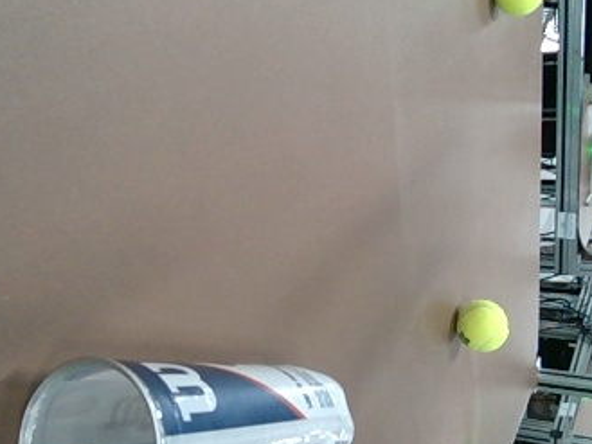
Compared to the spot at pixel <391, 385>, how much farther from the lens is the spot at pixel <499, 299>? Answer: Around 443 millimetres
Point to the can, then give the depth in millimeters. Answer: <193, 443>, 290 millimetres
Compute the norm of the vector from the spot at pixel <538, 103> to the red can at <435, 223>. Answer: Not in frame
Tell me how far it is between the spot at pixel <385, 135> and the spot at pixel <162, 297>. Answer: Around 339 millimetres
